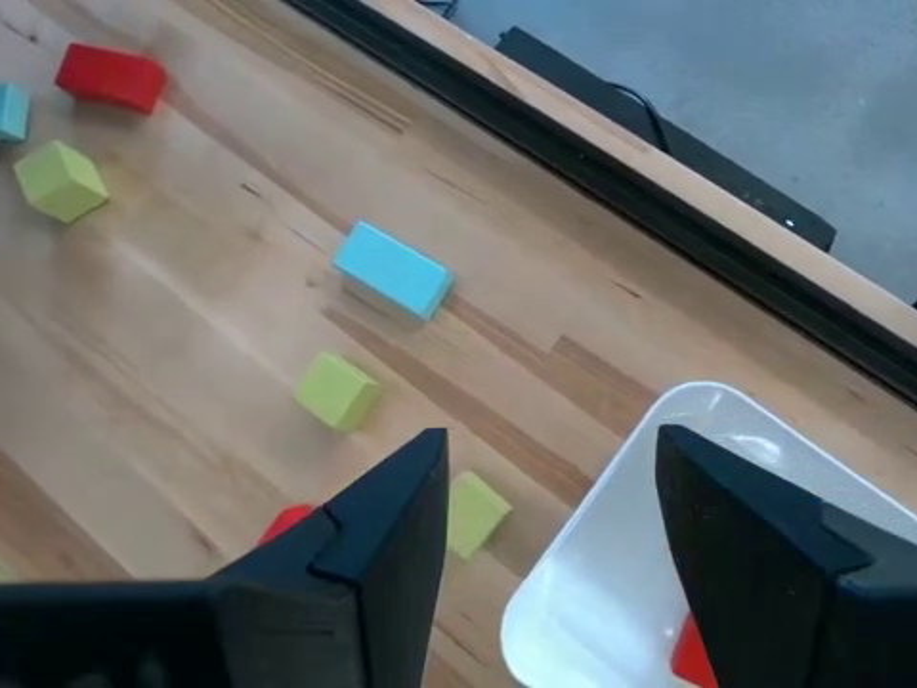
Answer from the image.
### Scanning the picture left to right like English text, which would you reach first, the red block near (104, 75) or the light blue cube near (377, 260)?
The red block

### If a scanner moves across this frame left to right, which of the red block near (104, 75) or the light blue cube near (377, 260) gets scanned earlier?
The red block

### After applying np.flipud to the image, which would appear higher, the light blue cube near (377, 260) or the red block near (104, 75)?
The light blue cube

